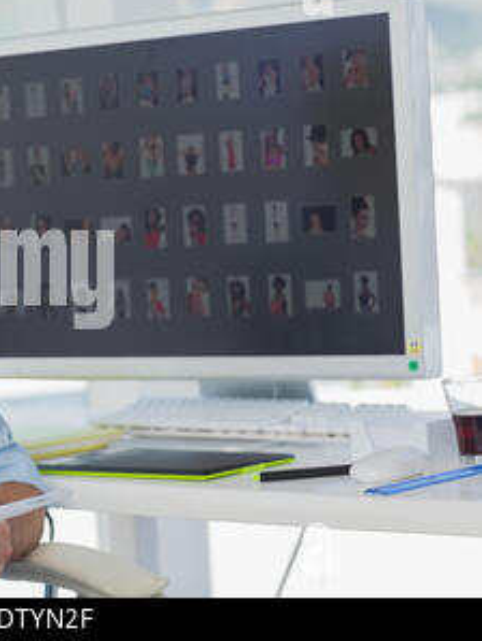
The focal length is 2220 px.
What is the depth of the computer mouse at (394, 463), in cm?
201.9
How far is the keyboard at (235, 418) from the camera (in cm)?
227.4
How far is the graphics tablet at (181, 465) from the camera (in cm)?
213.1
